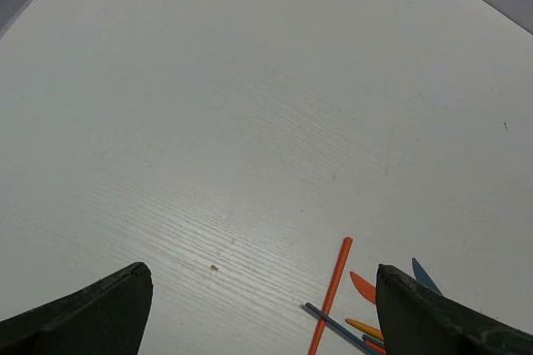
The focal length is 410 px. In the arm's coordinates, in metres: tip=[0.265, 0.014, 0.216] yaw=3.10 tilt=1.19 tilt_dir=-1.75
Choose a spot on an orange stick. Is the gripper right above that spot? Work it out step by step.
Orange stick: pixel (347, 244)
Where the gripper would land: (187, 312)
Error right in the picture ~ 0.148 m
Error up in the picture ~ 0.070 m
Picture right, in the arm's axes = (cos(yaw), sin(yaw)) = (cos(3.10), sin(3.10)) = (-0.999, 0.042)
Picture up, in the arm's axes = (-sin(yaw), cos(yaw)) = (-0.042, -0.999)
Move = error right * picture right + error up * picture up = 0.148 * (-0.999, 0.042) + 0.070 * (-0.042, -0.999) = (-0.151, -0.064) m
New position = tip + move = (0.265, 0.014) + (-0.151, -0.064) = (0.114, -0.050) m
Distance to move = sqrt((-0.151)**2 + (-0.064)**2) = 0.164 m
Lined up (within 0.02 m)? 0.164 >= 0.02, so no
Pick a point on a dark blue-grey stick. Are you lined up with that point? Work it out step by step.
Dark blue-grey stick: pixel (333, 324)
Where the gripper would land: (187, 312)
Error right in the picture ~ 0.129 m
Error up in the picture ~ -0.008 m
Picture right, in the arm's axes = (cos(yaw), sin(yaw)) = (cos(3.10), sin(3.10)) = (-0.999, 0.042)
Picture up, in the arm's axes = (-sin(yaw), cos(yaw)) = (-0.042, -0.999)
Move = error right * picture right + error up * picture up = 0.129 * (-0.999, 0.042) + (-0.008) * (-0.042, -0.999) = (-0.129, 0.013) m
New position = tip + move = (0.265, 0.014) + (-0.129, 0.013) = (0.136, 0.027) m
Distance to move = sqrt((-0.129)**2 + 0.013**2) = 0.130 m
Lined up (within 0.02 m)? 0.130 >= 0.02, so no
